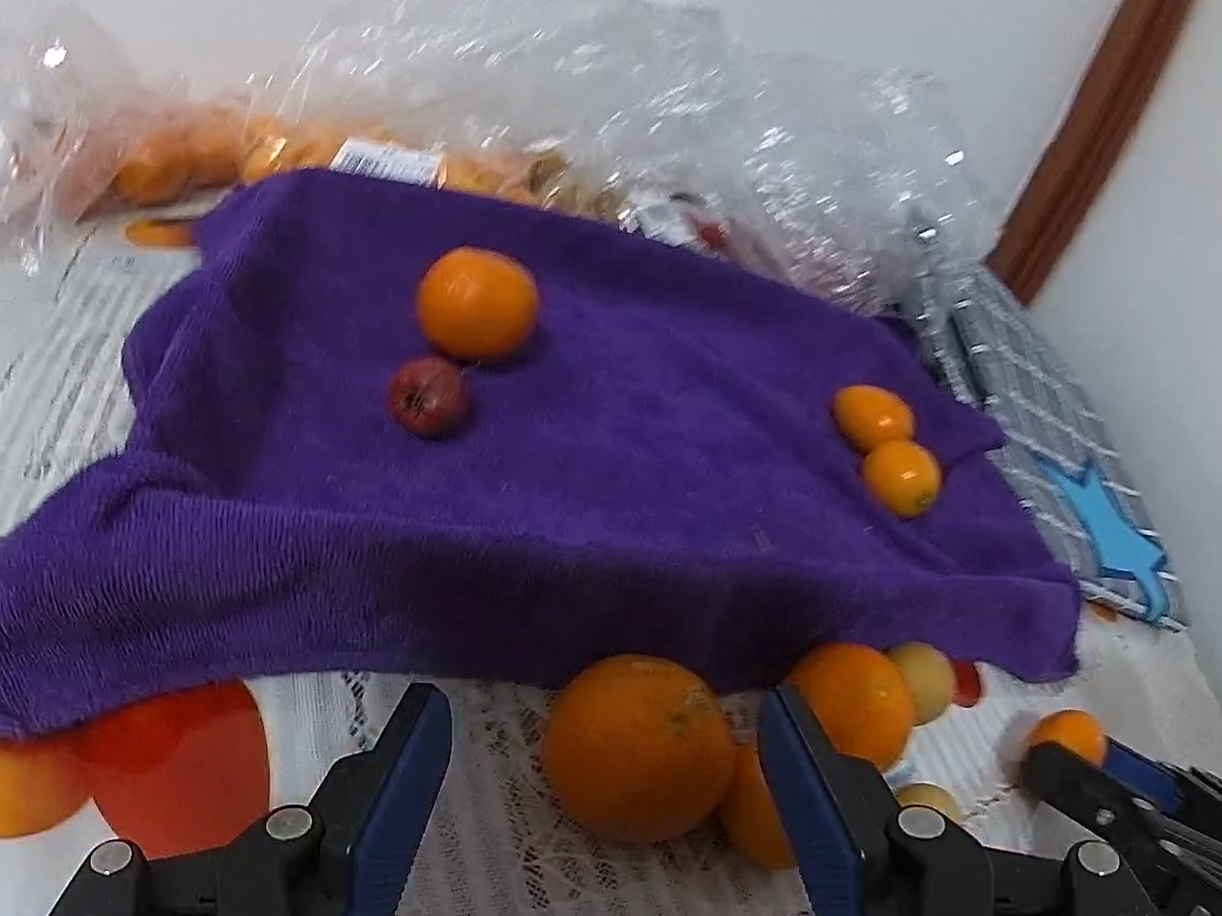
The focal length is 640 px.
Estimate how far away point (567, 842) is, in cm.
12.9
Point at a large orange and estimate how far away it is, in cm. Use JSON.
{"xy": [855, 691], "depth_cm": 15.1}
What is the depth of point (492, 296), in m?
0.20
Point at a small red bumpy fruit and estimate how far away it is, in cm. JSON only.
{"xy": [426, 390], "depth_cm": 17.8}
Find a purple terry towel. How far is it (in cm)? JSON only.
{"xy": [653, 484], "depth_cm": 21.3}
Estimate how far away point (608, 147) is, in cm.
33.5
